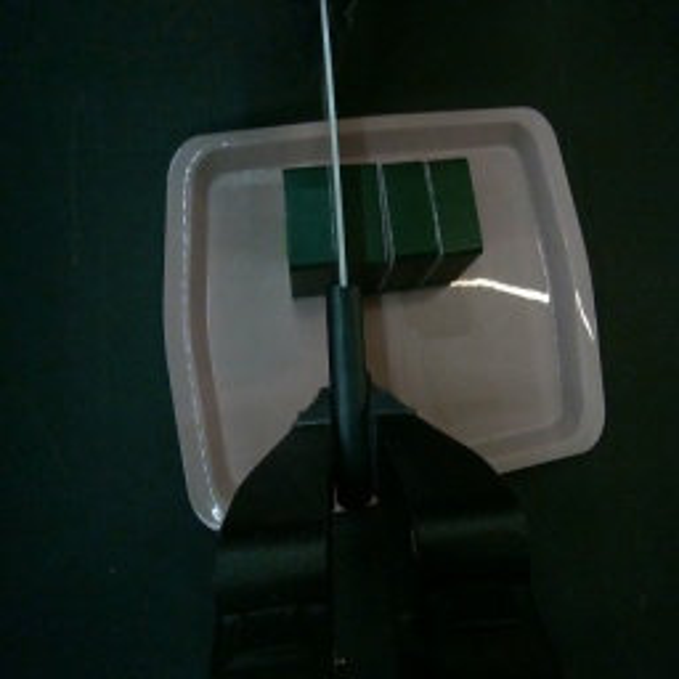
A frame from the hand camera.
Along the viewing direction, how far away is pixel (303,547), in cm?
Somewhere near 7.2 centimeters.
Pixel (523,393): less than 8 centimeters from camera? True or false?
false
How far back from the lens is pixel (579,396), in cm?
About 18.5 centimeters from the camera.
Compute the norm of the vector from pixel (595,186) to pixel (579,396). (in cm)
I'd say 8.2 centimeters.
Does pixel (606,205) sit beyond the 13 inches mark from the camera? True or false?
false
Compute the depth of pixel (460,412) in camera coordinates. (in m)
I'd estimate 0.183 meters.
